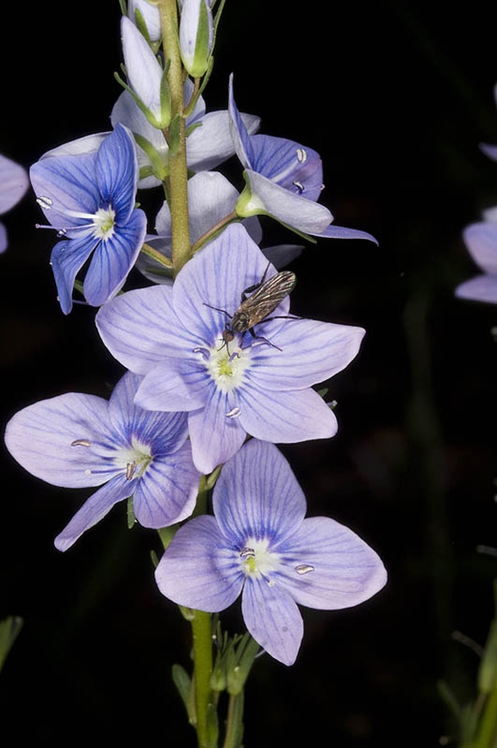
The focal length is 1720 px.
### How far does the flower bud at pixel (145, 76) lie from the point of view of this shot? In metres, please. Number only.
0.078

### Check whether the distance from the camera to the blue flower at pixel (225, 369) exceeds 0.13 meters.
no

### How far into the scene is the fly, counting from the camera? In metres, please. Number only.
0.079

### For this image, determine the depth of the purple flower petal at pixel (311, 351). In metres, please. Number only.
0.081

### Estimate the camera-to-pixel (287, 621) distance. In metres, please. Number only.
0.082

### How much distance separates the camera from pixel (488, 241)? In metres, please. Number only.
0.094

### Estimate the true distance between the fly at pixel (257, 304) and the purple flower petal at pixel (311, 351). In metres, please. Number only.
0.004

